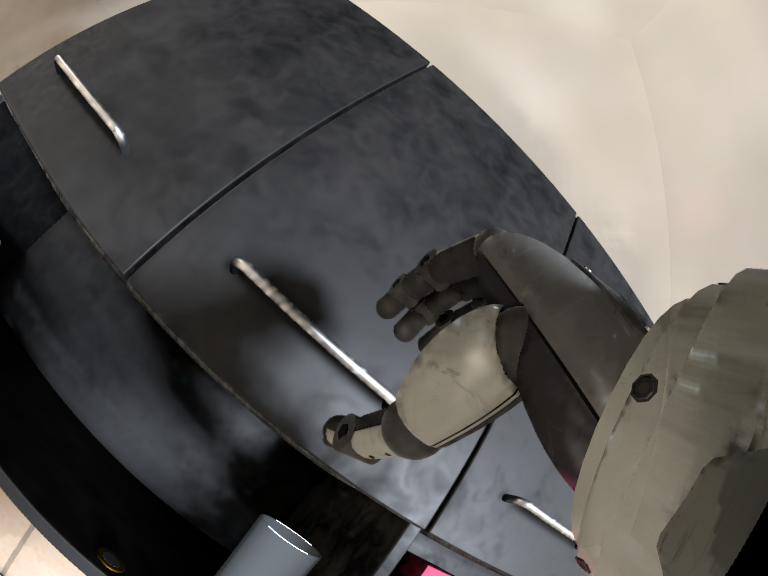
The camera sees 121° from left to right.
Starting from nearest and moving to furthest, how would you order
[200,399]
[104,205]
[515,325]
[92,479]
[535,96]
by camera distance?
[515,325], [104,205], [92,479], [200,399], [535,96]

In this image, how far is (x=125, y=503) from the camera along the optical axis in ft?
0.923

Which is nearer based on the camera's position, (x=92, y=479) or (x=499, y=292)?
(x=499, y=292)

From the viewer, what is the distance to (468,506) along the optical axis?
27.0 centimetres

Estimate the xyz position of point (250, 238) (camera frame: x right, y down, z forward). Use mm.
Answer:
(-101, -37, 261)

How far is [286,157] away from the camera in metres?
0.295

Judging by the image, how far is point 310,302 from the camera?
268mm

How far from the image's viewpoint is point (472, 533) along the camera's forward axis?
0.863ft

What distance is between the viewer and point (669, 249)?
76.0 cm

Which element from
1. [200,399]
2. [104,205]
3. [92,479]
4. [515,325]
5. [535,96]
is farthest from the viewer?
[535,96]

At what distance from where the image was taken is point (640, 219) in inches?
30.25

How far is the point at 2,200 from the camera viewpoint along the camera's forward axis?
0.272m

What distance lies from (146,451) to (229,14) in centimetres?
56.8

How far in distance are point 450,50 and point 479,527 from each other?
94.3 centimetres

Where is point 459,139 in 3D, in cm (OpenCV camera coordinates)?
(8.9, -17.6, 40.2)

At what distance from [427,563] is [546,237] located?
15.44 inches

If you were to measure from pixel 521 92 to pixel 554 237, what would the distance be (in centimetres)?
52.5

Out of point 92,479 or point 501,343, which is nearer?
point 501,343

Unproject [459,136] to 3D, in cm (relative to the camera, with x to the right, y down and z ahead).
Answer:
(9.0, -18.1, 40.4)

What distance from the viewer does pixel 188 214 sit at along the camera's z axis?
0.803 ft

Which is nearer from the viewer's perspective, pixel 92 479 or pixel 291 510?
pixel 92 479

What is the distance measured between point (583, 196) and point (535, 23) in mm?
454

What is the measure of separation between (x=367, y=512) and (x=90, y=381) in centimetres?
40.6
